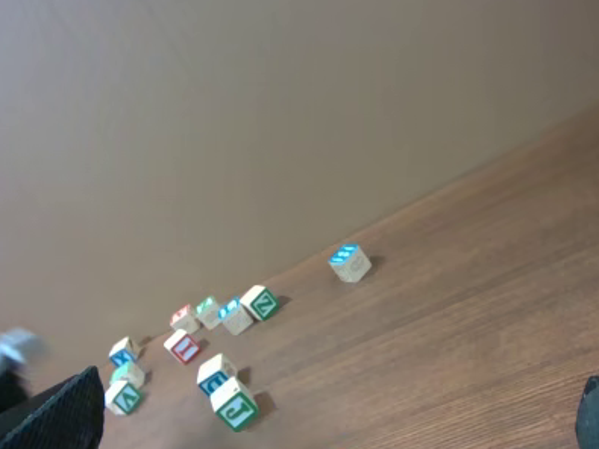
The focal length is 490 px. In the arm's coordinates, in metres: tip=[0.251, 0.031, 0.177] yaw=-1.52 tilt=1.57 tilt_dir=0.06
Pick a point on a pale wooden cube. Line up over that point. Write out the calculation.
Pale wooden cube: pixel (216, 370)
Where the gripper would land: below the image
Gap right in the image ≈ -0.256 m
Gap up in the image ≈ 0.311 m
Image right, in the arm's axes = (cos(yaw), sin(yaw)) = (cos(-1.52), sin(-1.52)) = (0.051, -0.999)
Image up, in the arm's axes = (-sin(yaw), cos(yaw)) = (0.999, 0.051)
Move = gap right · image right + gap up · image up = -0.256 · (0.051, -0.999) + 0.311 · (0.999, 0.051) = (0.298, 0.272) m
Target = tip + move = (0.251, 0.031) + (0.298, 0.272) = (0.549, 0.303) m
Length of the move = √(0.298² + 0.272²) = 0.403 m
Already lined up (within 0.02 m)? 0.403 ≥ 0.02, so no
